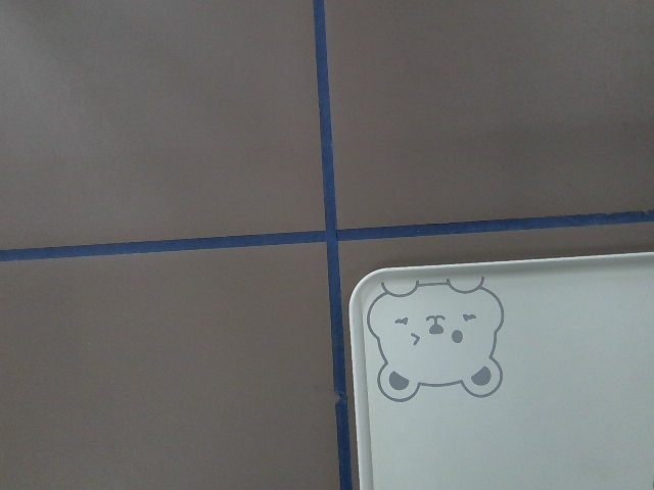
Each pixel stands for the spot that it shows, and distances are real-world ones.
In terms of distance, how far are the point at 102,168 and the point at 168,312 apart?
0.467 ft

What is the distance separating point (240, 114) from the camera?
1.390ft

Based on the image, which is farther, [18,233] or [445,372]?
[18,233]

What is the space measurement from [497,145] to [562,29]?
122 millimetres

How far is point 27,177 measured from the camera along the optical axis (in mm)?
427

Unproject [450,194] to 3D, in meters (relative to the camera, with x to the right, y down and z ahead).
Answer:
(0.106, -0.046, 0.409)

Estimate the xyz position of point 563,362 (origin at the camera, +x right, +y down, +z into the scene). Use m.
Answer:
(0.194, 0.095, 0.390)

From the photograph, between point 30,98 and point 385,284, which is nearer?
point 385,284

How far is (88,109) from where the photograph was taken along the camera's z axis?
430mm

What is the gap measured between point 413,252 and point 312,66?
0.618 ft

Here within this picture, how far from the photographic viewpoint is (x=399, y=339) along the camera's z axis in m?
0.40

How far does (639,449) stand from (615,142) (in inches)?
10.05

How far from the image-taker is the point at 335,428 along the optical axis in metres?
0.40

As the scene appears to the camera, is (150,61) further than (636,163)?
Yes

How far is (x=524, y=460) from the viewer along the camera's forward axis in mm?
384

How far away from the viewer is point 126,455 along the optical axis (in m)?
0.40

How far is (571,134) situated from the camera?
0.41 meters

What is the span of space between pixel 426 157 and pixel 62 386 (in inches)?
14.59

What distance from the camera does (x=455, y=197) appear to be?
1.341 ft

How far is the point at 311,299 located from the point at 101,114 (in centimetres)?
25.3

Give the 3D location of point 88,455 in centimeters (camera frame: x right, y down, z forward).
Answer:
(-20.2, 17.6, 40.1)
